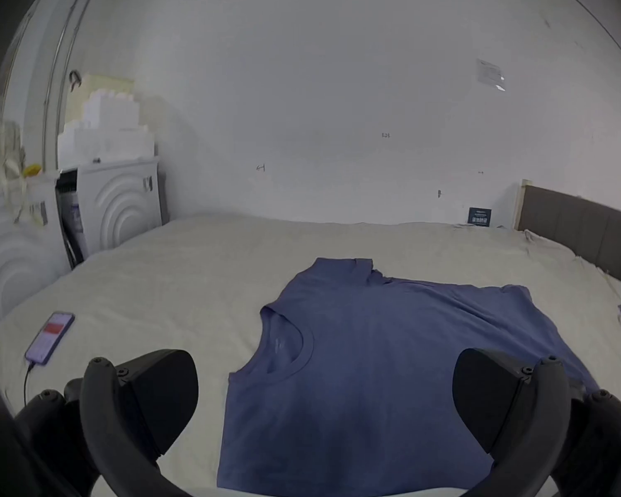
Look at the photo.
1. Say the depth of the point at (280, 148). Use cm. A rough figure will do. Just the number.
113
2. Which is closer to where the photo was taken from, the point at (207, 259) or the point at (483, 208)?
point at (207, 259)
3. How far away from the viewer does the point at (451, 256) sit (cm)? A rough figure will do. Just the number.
74
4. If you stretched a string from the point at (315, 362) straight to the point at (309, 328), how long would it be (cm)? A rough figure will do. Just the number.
8
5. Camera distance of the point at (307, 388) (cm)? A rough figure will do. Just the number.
29
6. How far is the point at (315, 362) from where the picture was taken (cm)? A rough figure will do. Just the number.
34
